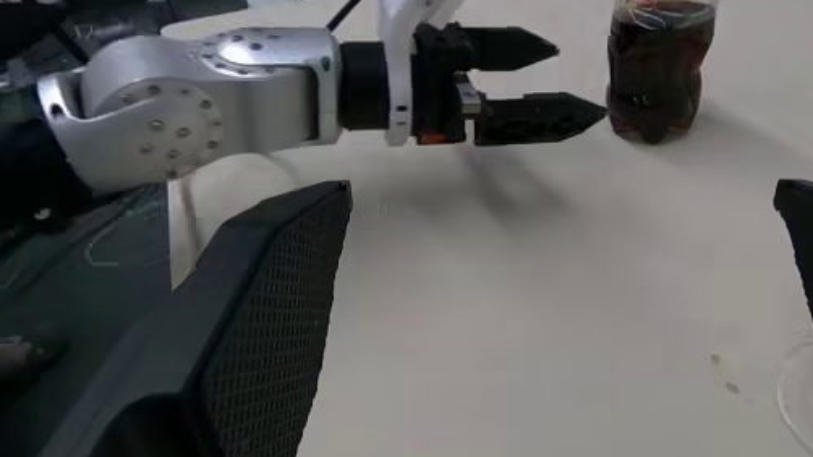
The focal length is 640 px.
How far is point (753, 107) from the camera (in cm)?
43.1
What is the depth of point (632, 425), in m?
0.249
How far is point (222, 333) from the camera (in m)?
0.061
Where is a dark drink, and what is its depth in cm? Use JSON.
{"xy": [656, 62], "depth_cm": 37.7}
